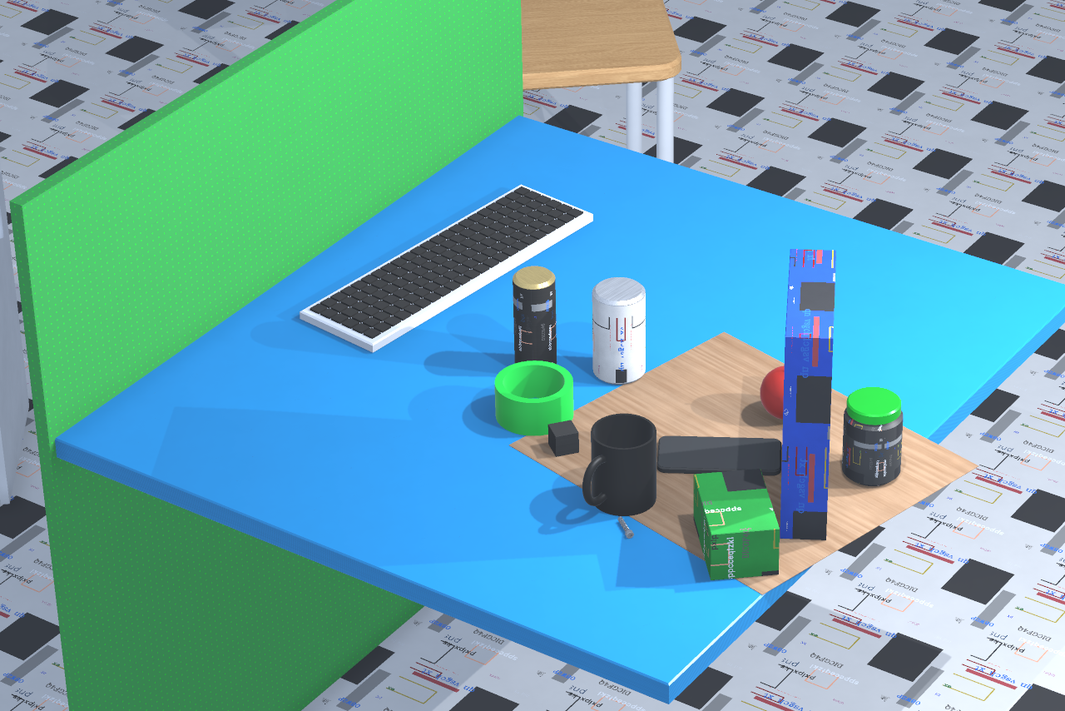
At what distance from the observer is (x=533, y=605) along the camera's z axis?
377.8cm

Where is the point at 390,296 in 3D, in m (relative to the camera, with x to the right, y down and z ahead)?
(-0.184, -0.076, 4.324)

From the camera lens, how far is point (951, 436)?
5323mm

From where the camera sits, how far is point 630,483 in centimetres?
389.8

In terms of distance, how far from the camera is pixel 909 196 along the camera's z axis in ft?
19.632

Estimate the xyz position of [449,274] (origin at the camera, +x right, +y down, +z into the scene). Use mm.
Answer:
(-109, -106, 4370)

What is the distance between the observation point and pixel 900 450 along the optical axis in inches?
155.84

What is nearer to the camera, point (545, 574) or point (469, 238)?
point (545, 574)

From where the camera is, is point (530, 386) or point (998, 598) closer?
point (530, 386)

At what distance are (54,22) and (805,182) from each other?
63.40 inches

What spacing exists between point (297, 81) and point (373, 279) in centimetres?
27.9

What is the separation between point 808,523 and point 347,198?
3.038 ft

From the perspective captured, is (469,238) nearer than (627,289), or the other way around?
(627,289)

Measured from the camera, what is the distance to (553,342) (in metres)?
4.172

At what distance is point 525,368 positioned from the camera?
4.119 metres

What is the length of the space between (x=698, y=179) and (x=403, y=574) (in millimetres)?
994

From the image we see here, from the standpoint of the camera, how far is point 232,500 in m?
3.966
